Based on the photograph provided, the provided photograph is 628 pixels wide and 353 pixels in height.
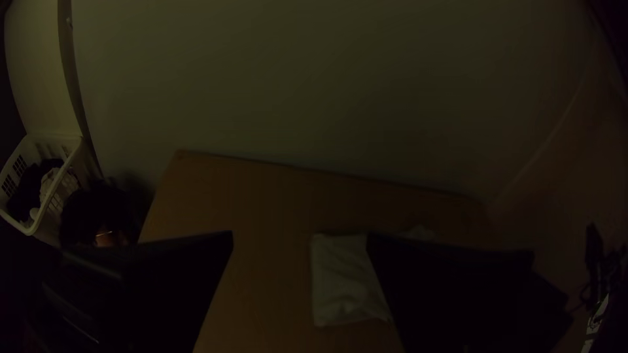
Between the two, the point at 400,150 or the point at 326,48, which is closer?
the point at 326,48

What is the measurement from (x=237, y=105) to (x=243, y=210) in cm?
24.4

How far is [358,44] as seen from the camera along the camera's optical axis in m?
0.388

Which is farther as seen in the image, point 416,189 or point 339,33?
point 416,189

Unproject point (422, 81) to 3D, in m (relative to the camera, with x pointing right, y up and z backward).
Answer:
(0.293, 0.234, -0.445)

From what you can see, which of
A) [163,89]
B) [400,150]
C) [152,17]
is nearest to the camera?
[152,17]

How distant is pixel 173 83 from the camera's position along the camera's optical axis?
0.427 m

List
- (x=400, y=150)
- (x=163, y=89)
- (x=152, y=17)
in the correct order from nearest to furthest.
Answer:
(x=152, y=17) → (x=163, y=89) → (x=400, y=150)

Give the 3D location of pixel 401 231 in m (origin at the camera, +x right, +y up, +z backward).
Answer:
(0.282, -0.145, -0.575)

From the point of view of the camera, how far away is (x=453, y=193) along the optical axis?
803 millimetres

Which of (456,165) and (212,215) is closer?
(212,215)

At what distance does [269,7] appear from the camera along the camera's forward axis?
12.88 inches

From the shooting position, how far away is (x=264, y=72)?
43.5cm

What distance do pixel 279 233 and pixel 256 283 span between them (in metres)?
0.128

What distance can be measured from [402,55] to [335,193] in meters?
0.393

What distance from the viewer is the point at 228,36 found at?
365 mm

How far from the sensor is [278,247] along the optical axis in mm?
468

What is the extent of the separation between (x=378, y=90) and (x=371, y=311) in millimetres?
494

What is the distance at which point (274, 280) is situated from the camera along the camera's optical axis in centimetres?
41.5

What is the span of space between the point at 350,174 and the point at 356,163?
1.91 inches

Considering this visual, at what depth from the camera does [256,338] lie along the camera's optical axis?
328 mm

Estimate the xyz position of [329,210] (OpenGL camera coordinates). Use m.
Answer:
(0.075, -0.080, -0.567)

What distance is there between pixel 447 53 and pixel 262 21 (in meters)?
0.415
